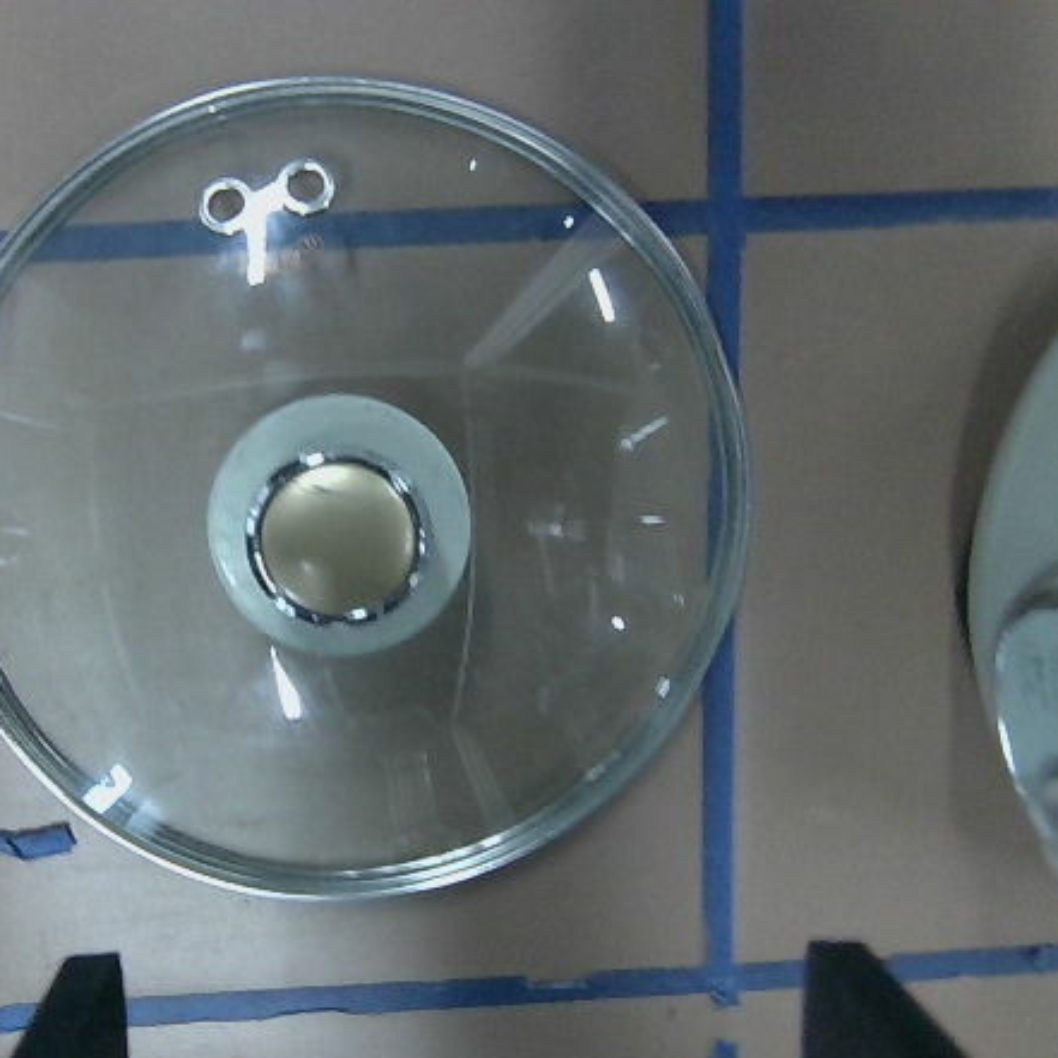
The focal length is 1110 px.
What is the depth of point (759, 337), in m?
0.33
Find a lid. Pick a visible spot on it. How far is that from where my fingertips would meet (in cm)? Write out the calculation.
Where the fingertips would meet: pixel (454, 978), depth ≈ 16.0 cm
Lid: pixel (332, 481), depth ≈ 26.7 cm
Ahead = object depth - fingertip depth = 26.7 - 16.0 = 10.7 cm
Right of the fingertips ≈ -2.2 cm
Down from the fingertips ≈ -8.1 cm
Total distance = √(ahead² + right² + down²) = √(10.7² + (-2.2)² + (-8.1)²) = 13.6 cm
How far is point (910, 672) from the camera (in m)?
0.34
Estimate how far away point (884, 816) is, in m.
0.35
